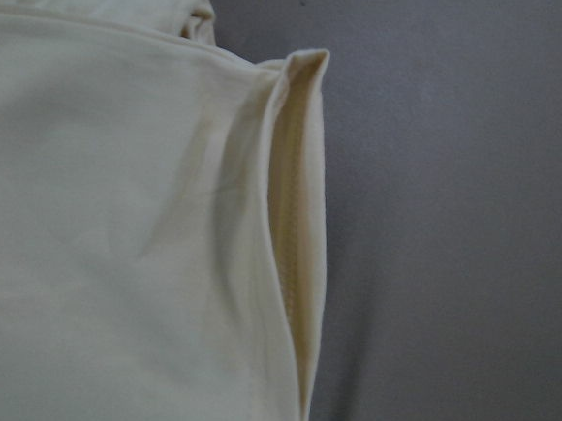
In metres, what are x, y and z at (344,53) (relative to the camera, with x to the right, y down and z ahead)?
(0.031, -0.076, 0.217)

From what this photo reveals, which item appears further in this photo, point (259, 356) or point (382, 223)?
point (382, 223)

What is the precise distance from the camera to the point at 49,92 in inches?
7.50

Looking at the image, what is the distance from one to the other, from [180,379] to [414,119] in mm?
163

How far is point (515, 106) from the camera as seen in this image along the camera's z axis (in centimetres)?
23.6

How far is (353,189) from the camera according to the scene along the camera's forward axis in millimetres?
213

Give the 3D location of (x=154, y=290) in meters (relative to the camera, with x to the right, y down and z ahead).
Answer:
(-0.053, 0.034, 0.189)

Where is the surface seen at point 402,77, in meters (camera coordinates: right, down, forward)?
(0.061, -0.066, 0.223)

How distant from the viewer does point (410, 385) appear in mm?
211

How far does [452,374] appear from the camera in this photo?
216mm

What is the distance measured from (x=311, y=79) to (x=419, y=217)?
8.4 cm

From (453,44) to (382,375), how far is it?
171 mm

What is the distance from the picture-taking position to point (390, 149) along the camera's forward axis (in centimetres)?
21.9

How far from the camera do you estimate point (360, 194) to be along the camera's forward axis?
214 mm

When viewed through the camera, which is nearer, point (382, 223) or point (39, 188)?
point (39, 188)

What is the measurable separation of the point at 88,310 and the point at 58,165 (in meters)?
0.063

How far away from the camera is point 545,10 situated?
245mm

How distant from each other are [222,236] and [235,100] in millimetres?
62

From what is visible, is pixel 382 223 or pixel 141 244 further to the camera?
pixel 382 223

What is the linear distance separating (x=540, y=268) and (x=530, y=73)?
0.105 m

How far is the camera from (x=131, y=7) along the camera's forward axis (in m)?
0.196
